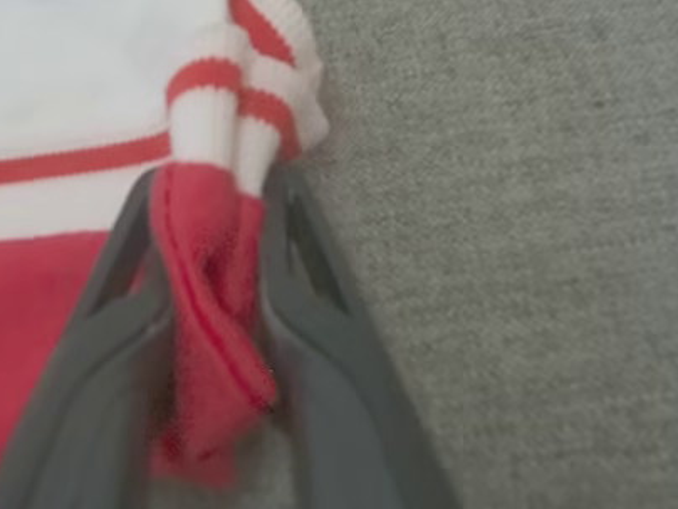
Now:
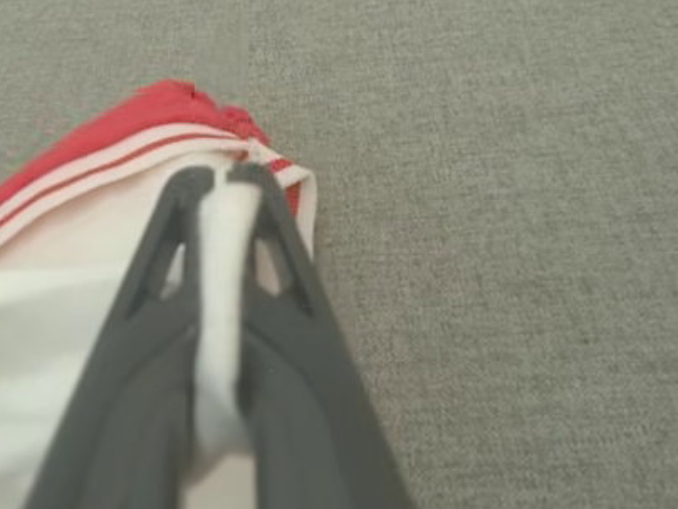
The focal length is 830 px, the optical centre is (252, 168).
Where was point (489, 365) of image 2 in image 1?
[459, 154]
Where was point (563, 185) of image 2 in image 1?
out of view
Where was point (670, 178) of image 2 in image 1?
out of view
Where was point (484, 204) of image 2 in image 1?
out of view
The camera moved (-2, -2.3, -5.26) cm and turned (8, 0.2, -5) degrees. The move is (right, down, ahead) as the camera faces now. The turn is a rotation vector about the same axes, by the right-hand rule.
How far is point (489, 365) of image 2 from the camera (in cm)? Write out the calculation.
In image 1: (459, 154)
Lens distortion: small
Without the rotation = (459, 154) rotated by (-8, -0.2, 5) degrees = (453, 288)
Parallax in y = 288 − 365 = -77 px
Pixels from centre = 288 − 168 = 120 px
Depth = (focal length × move down − pixels from centre × move ahead) / parallax = (830 × (-2.3) − 120 × (-5.26)) / (-77) = (-1909 − (-631.2)) / (-77) = -1277.8 / (-77) = 16.6 cm
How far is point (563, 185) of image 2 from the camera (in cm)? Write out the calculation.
In image 1: out of view, so can't triangulate
Depth ≈ 19.6 cm
